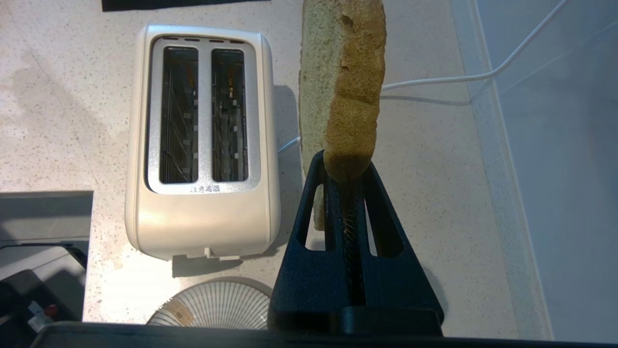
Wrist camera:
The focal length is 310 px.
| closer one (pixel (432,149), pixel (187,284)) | pixel (187,284) |
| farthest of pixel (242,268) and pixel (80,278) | pixel (80,278) |
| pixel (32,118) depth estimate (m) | 0.391 |
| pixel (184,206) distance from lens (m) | 0.253 |
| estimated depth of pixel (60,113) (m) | 0.399 |
